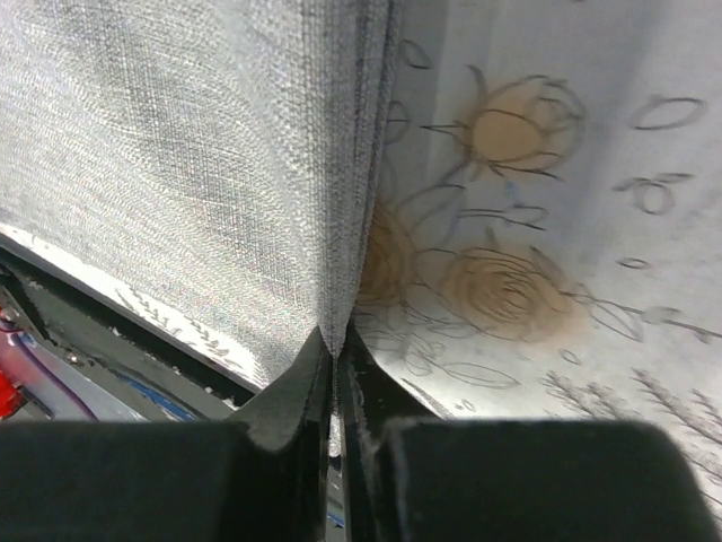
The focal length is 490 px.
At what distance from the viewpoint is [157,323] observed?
231 millimetres

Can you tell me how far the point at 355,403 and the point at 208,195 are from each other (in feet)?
0.261

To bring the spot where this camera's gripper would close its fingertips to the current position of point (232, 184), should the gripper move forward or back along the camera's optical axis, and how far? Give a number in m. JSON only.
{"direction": "back", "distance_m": 0.021}

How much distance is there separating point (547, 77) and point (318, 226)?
0.172ft

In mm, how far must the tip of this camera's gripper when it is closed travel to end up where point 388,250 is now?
42

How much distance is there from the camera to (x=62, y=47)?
127mm

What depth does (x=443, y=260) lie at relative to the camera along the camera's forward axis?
111mm

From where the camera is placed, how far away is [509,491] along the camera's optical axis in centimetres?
3.1

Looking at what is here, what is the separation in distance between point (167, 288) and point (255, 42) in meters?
0.135

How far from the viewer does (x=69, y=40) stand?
12.3 cm

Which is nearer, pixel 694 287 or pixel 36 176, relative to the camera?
pixel 694 287

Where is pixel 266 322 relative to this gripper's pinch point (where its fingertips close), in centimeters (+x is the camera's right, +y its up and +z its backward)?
(-2.6, 0.2, -2.1)

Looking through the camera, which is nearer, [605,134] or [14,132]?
[605,134]

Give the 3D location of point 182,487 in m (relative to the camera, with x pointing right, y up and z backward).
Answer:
(-0.011, -0.014, -0.030)

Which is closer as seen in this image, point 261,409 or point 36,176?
point 261,409

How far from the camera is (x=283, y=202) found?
4.69 inches

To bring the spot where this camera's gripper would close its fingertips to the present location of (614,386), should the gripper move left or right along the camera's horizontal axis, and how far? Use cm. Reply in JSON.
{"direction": "right", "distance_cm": 6.3}

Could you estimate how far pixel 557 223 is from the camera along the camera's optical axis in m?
0.091

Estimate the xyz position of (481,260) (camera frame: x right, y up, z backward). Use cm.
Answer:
(2.5, 0.2, -10.5)

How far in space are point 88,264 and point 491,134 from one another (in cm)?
21.5

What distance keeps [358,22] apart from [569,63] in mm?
33

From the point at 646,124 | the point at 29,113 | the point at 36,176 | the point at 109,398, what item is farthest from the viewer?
the point at 109,398

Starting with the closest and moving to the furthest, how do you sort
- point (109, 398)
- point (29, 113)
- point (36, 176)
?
point (29, 113) < point (36, 176) < point (109, 398)

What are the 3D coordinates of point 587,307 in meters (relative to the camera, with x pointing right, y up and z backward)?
(0.045, -0.007, -0.099)

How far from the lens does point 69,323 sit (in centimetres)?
32.2

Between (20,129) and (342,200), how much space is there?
148 mm

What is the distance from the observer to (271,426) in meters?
0.075
